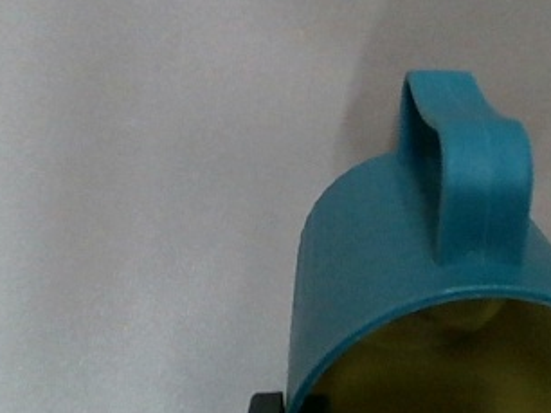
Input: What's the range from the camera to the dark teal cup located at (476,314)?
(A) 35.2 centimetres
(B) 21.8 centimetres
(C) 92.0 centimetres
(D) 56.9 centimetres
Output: B
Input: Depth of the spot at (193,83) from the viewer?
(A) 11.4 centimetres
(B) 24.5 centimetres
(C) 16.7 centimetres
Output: B
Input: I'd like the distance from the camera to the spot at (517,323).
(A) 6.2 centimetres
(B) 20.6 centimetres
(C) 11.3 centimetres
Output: B
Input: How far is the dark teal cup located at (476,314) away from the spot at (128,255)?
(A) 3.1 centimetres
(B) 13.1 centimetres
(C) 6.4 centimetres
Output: B
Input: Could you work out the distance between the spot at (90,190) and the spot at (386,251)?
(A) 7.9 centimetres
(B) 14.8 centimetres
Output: B
